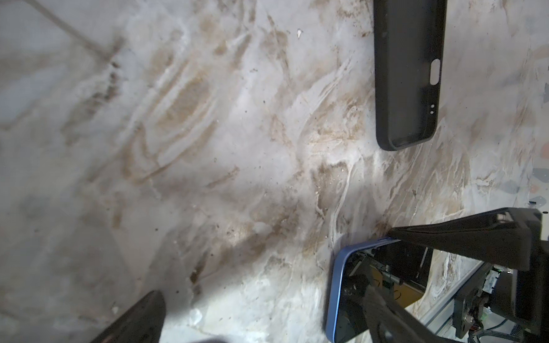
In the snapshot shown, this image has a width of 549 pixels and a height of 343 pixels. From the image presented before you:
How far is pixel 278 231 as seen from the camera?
12.5cm

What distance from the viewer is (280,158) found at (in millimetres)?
121

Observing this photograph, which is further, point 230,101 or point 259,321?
point 259,321

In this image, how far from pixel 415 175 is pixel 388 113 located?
0.081 meters

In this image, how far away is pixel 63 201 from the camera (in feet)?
0.235

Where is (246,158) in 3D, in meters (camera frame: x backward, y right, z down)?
(-0.110, -0.015, -0.006)

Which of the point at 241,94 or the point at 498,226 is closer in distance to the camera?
the point at 241,94

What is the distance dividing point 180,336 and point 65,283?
56mm

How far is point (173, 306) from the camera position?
0.312 ft

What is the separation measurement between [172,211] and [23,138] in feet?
0.173

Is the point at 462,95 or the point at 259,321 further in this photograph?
the point at 462,95

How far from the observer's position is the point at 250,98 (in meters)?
0.108

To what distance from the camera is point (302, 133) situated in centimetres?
12.8

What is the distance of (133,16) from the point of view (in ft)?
0.262

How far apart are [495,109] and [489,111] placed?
2.2 cm

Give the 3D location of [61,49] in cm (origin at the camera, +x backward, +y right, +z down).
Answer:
(-7.0, -7.2, -3.9)

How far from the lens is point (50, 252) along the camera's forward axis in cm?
7.1
